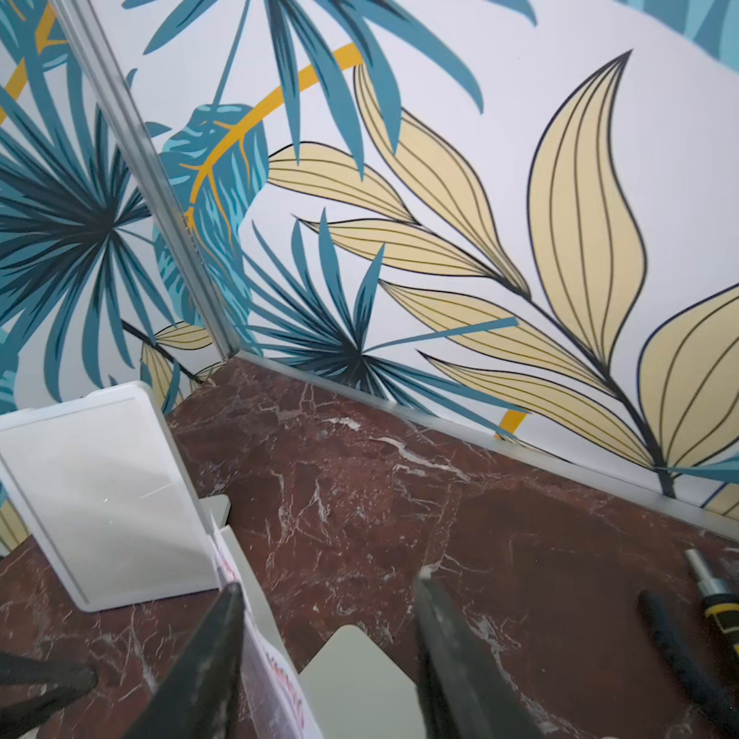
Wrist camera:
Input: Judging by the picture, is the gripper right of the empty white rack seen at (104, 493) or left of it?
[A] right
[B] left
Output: [A]
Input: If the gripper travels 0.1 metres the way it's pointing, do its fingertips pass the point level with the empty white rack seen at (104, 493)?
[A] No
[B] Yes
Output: [A]
